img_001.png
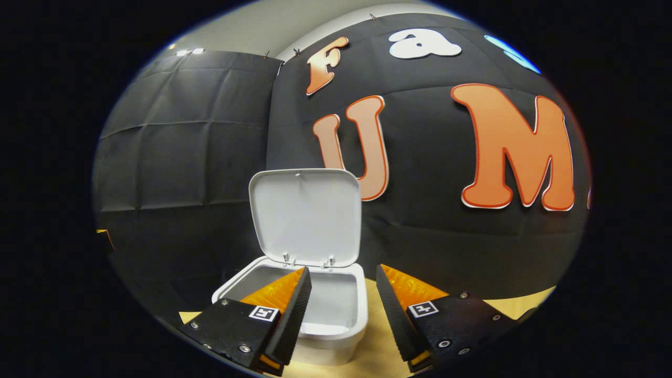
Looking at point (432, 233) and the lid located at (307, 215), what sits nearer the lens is the lid located at (307, 215).
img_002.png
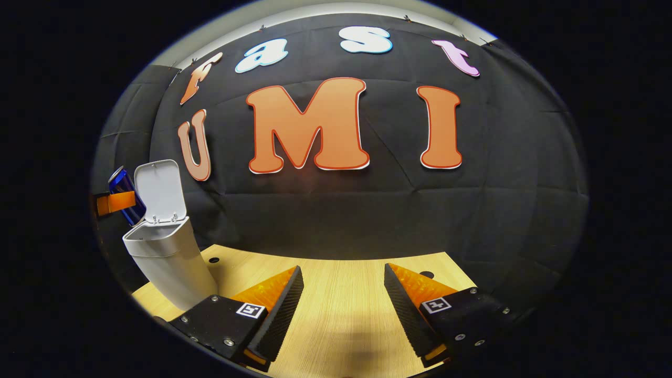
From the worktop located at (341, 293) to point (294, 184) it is 40.0 centimeters.
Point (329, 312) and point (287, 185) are 43.2 centimeters apart.
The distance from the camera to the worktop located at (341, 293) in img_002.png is 40.8 centimeters.
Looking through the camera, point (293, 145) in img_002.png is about 45.6 centimeters away.
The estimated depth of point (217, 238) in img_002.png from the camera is 60.0 centimeters.
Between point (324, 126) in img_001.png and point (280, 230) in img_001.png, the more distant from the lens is point (324, 126) in img_001.png.
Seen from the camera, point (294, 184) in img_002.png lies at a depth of 49.7 centimeters.
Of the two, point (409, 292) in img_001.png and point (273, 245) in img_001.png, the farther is point (273, 245) in img_001.png.
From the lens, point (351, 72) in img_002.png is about 38.5 centimeters away.
